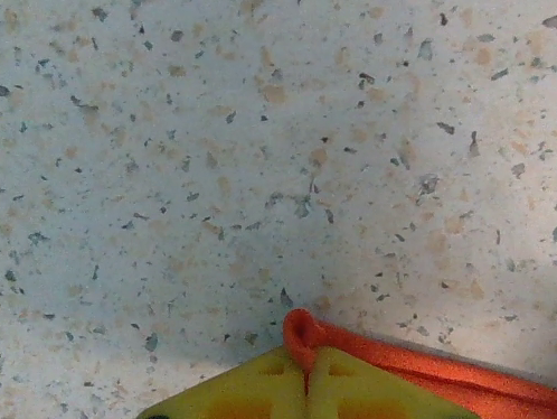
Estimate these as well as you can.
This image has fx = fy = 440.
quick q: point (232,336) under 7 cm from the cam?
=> No
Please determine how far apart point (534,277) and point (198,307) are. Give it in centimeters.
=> 7.2 cm
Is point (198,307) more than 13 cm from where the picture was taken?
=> No
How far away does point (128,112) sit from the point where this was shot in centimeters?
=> 9.5 cm
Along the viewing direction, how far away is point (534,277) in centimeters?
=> 8.6 cm
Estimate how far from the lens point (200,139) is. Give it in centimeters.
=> 9.3 cm
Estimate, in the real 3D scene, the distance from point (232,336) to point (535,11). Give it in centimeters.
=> 9.1 cm
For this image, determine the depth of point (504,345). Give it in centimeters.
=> 8.9 cm
